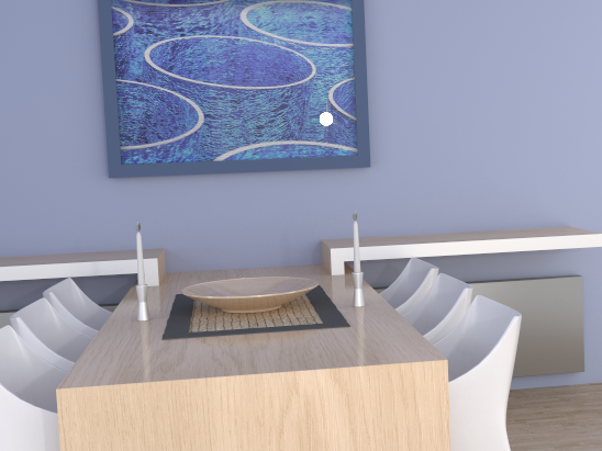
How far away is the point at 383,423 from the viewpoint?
2.57 metres

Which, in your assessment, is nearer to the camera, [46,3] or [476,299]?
[476,299]

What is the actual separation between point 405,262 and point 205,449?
2532 millimetres

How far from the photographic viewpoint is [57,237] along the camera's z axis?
15.7ft

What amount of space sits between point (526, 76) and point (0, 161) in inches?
102

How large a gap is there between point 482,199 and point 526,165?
11.4 inches

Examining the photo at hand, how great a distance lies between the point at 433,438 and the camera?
2.58 metres

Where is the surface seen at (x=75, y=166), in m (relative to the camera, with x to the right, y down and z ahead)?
(-1.07, -0.28, 4.77)

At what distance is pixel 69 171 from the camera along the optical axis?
4771 mm

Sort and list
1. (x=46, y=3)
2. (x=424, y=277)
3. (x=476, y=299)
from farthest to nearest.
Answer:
(x=46, y=3) > (x=424, y=277) > (x=476, y=299)

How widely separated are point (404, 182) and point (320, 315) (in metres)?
1.69

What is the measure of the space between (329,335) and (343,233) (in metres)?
1.91

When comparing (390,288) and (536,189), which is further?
(536,189)

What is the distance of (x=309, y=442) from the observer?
2.56 m

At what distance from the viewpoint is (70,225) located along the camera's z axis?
15.7ft

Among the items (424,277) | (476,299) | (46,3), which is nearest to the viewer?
(476,299)

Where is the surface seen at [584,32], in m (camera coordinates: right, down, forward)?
(1.46, -0.99, 4.90)

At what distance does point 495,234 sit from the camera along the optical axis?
474cm

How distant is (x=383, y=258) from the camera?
4442 mm

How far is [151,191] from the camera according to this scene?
15.8 ft

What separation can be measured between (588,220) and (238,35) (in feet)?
6.60

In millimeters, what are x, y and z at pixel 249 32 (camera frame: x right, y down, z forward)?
(-241, -925, 4713)

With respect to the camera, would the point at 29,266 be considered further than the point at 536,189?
No
